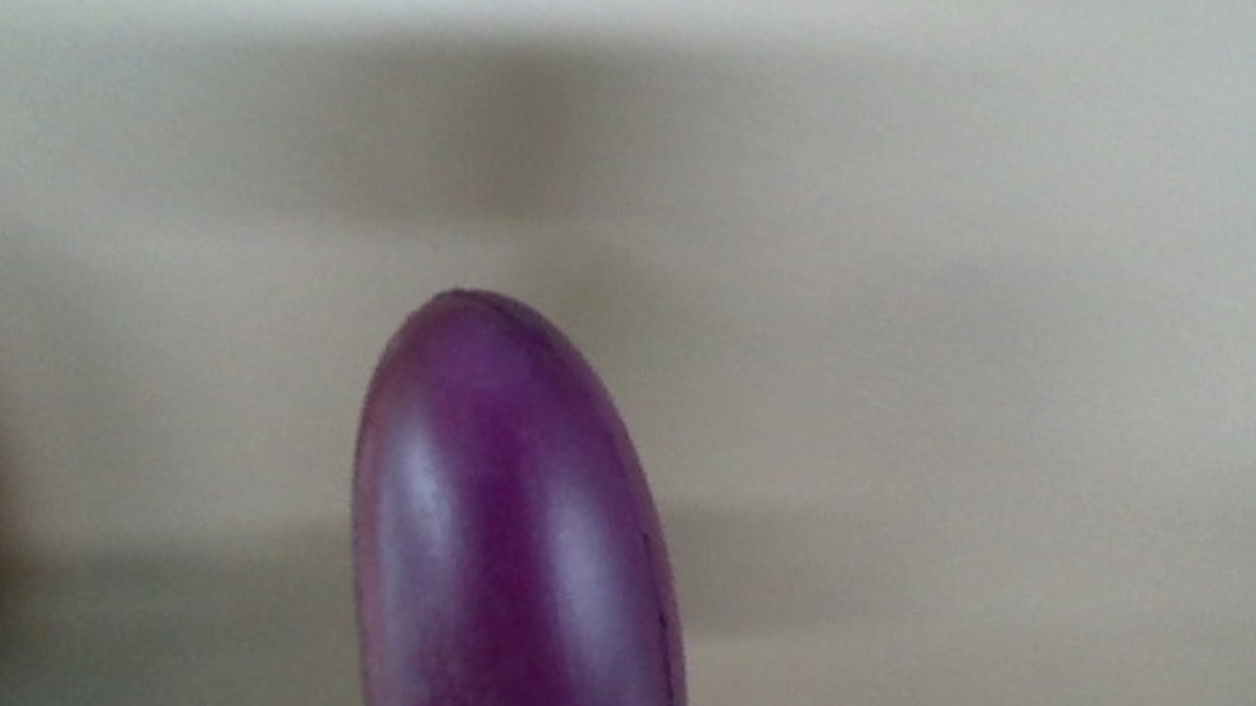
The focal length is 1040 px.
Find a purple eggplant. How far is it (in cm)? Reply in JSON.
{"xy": [513, 570], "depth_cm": 10.6}
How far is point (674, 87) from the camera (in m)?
0.190
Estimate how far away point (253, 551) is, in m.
0.213
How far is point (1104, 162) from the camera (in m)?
0.204
